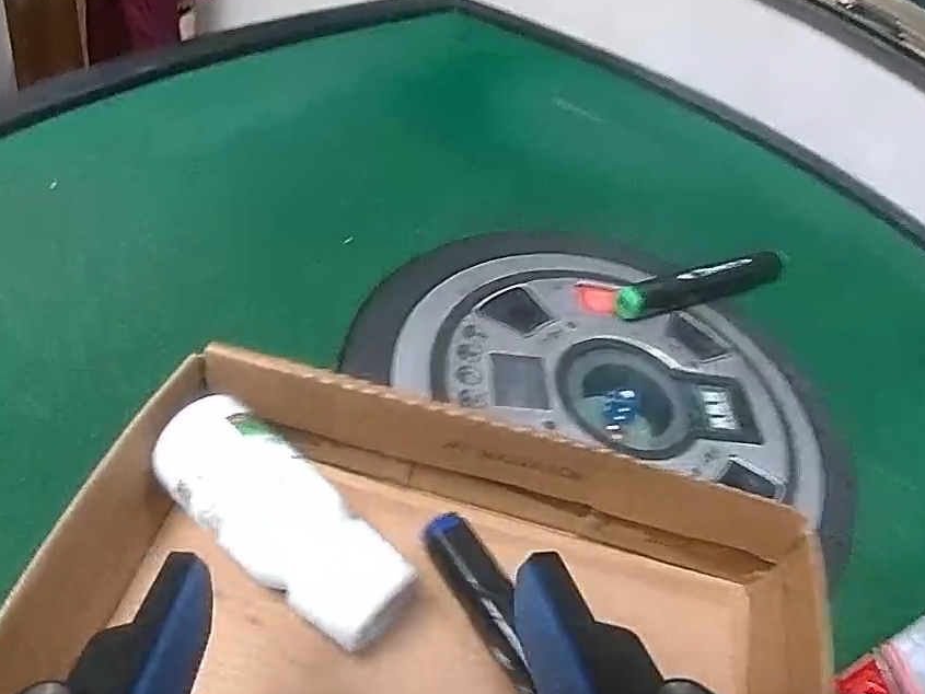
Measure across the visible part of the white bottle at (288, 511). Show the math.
Actual span ≈ 3.4 cm
Edges: (238, 565), (323, 476)
Span in pixels = √((323 - 238)² + (565 - 476)²) = 123 px
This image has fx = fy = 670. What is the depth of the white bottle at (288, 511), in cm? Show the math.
Distance = focal length × actual span / span in pixels = 670 × 3.4 / 123 = 18.5 cm
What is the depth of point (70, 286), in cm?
28.1
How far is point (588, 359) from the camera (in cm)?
27.5
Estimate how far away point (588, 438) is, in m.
0.243
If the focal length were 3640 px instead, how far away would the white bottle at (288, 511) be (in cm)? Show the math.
Distance = focal length × actual span / span in pixels = 3640 × 3.4 / 123 = 100.6 cm
